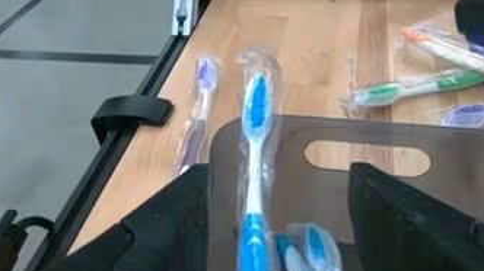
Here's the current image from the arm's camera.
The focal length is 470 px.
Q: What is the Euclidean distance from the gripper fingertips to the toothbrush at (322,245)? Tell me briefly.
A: Approximately 5.6 inches.
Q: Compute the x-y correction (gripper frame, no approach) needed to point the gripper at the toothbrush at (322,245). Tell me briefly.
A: You'd move 1.4 inches right and 3.8 inches down.
